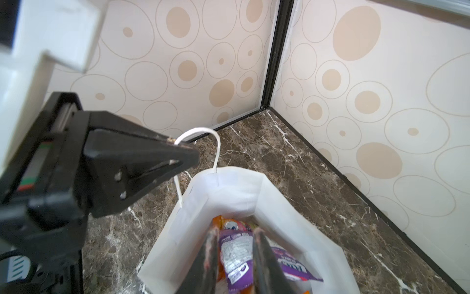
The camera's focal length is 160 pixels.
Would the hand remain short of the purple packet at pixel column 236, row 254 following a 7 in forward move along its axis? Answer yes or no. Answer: No
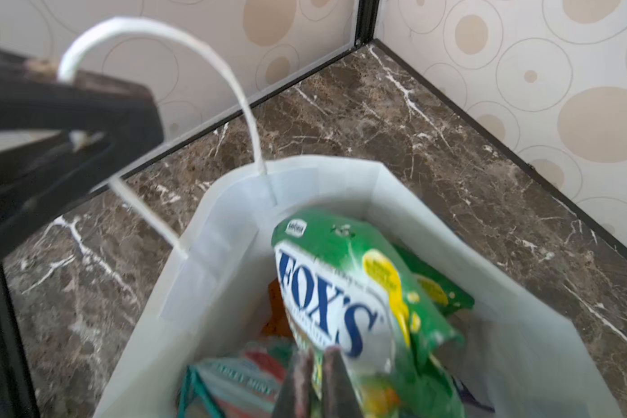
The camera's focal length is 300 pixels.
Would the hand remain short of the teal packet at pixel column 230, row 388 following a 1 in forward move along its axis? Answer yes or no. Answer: Yes
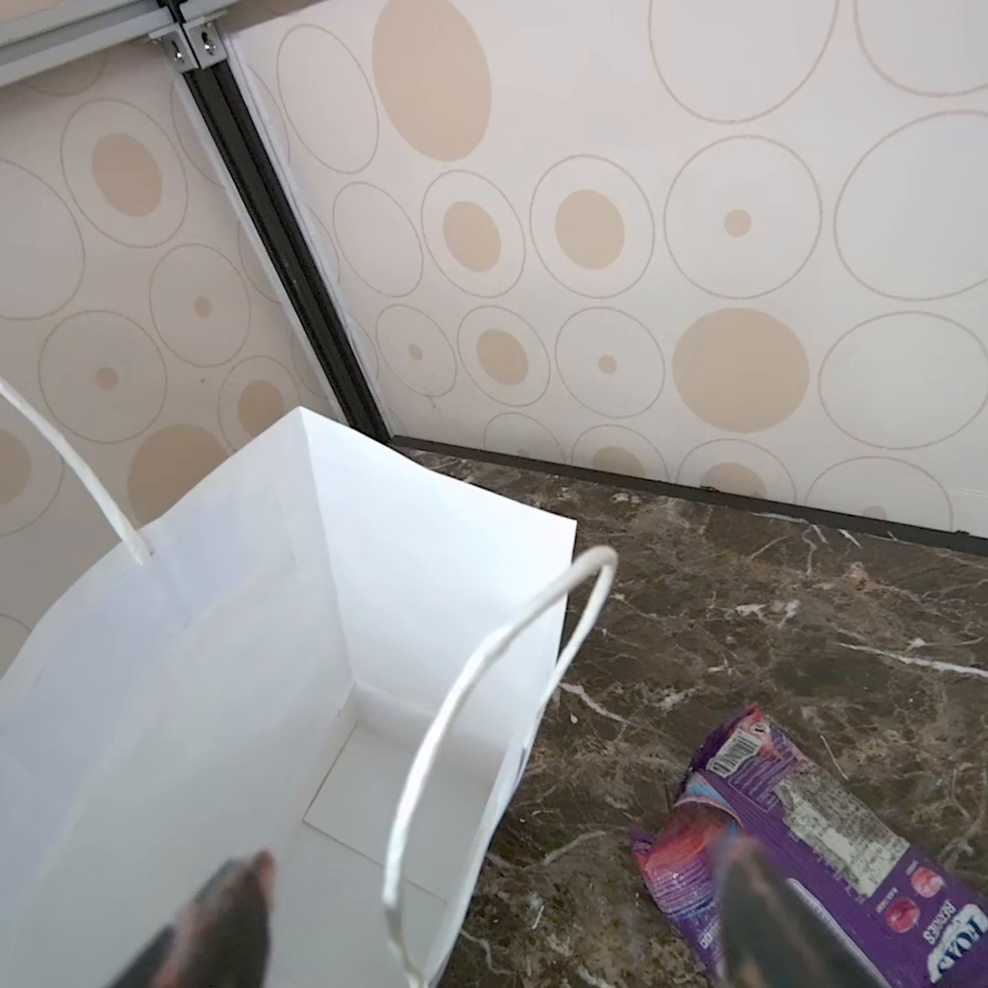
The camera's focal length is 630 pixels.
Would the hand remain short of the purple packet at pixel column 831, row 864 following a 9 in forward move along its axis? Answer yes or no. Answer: No
